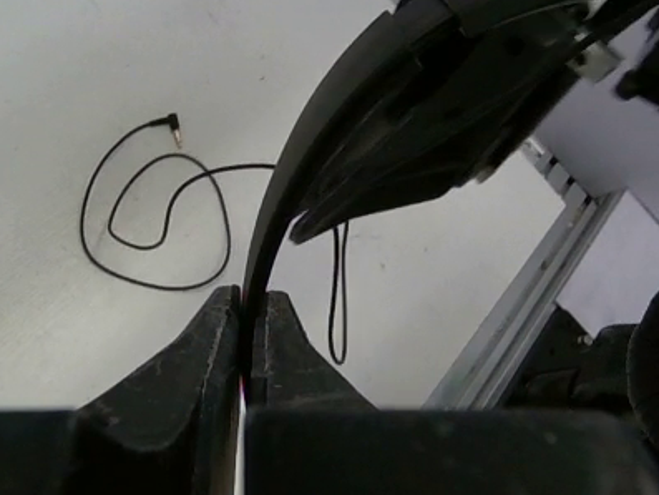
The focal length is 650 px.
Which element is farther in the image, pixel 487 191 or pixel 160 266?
pixel 487 191

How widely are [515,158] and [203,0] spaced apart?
356mm

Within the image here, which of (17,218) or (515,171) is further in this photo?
(515,171)

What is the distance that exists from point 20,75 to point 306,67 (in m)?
0.251

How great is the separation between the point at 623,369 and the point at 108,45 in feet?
1.529

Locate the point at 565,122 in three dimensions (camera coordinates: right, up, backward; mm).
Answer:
(262, 140, -745)

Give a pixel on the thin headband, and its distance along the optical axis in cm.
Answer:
(314,125), 11.1 cm

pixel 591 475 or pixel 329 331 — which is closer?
pixel 591 475

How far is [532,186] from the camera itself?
0.698 meters

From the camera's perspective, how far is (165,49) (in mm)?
536

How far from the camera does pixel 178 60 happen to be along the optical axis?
0.539m

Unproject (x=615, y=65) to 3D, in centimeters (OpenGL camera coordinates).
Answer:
(9.7, 6.2, -22.8)

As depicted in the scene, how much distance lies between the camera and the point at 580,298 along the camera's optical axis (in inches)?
26.73

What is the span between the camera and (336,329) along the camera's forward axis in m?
0.540

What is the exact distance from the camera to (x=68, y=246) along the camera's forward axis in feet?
1.492

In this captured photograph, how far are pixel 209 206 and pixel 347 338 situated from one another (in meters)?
0.156

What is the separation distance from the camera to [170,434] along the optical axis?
0.067 m

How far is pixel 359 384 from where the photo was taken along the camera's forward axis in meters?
0.537
